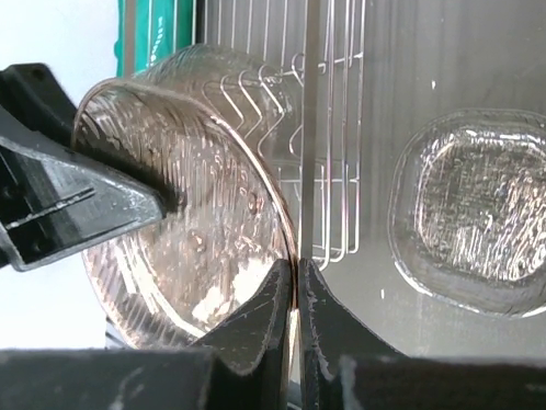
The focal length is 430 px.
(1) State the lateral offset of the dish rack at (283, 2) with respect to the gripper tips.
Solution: 0.021 metres to the left.
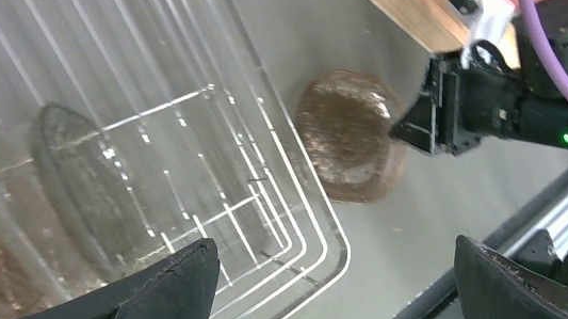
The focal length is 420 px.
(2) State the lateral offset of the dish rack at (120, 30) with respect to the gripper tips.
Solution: 0.192 metres to the left.
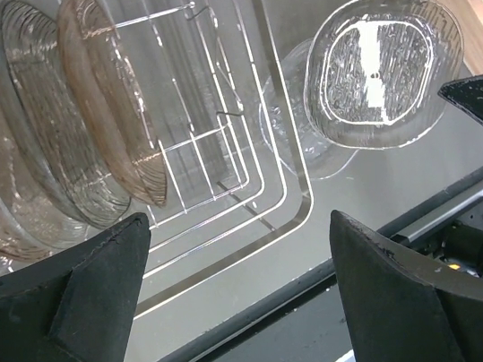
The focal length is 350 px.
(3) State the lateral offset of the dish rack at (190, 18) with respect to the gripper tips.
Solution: 0.045 metres to the left.
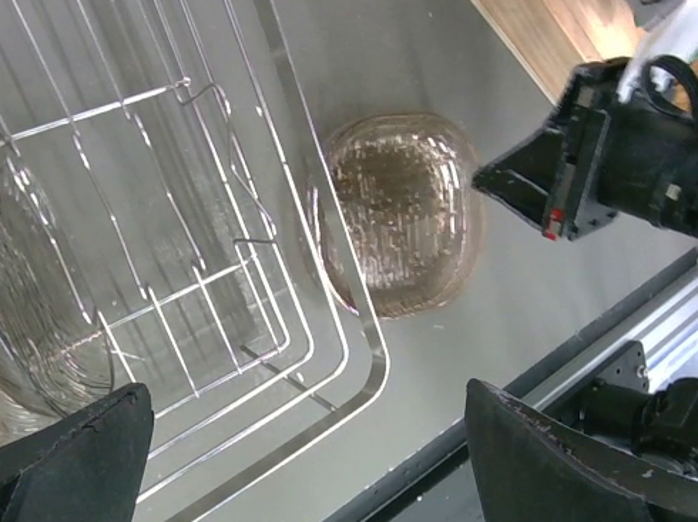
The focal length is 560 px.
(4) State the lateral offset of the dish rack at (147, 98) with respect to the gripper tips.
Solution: 0.095 metres to the left.
